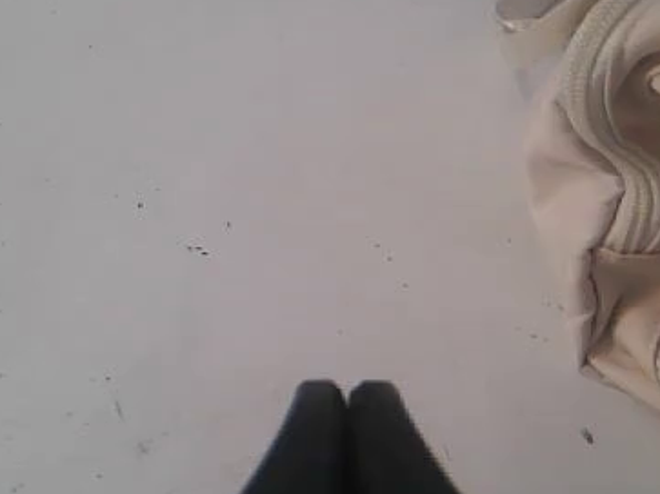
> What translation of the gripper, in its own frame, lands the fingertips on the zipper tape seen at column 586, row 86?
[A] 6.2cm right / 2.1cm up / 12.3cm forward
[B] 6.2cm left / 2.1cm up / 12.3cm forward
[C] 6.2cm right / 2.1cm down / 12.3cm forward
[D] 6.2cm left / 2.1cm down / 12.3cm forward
A
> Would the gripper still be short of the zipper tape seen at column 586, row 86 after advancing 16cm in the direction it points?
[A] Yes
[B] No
B
